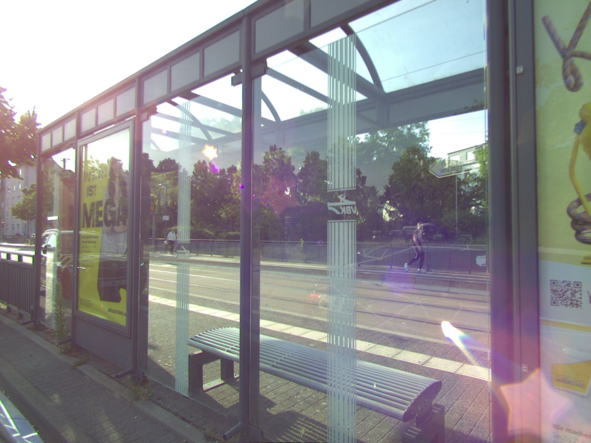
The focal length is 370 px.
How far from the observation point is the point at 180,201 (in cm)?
267

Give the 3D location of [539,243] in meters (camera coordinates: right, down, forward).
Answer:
(13.10, 1.16, 19.89)

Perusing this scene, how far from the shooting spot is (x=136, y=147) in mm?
3046

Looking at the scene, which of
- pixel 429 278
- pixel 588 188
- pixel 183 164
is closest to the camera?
pixel 588 188

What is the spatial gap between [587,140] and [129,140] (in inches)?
122

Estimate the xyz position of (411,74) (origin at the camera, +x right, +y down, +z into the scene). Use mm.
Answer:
(487, -605, 1556)

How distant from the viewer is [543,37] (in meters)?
1.21

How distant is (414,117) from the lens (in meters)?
3.42

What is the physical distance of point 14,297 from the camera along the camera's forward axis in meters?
5.57

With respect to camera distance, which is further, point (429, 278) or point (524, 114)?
point (429, 278)

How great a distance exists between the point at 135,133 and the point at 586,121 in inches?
117

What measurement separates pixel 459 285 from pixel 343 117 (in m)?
9.43

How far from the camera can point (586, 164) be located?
3.63 ft

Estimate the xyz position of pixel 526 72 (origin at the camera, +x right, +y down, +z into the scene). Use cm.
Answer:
(75, -47, 121)

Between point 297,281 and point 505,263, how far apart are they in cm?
666

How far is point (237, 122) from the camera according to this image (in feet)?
6.90

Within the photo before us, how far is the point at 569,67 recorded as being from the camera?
4.04ft

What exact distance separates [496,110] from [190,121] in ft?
6.74

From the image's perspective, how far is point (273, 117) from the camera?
7.10ft

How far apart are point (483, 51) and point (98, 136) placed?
3525mm

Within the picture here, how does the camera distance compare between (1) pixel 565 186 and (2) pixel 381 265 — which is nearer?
(1) pixel 565 186

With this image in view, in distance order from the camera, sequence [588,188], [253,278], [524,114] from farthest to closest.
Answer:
[253,278] > [524,114] > [588,188]

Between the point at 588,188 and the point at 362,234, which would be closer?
the point at 588,188
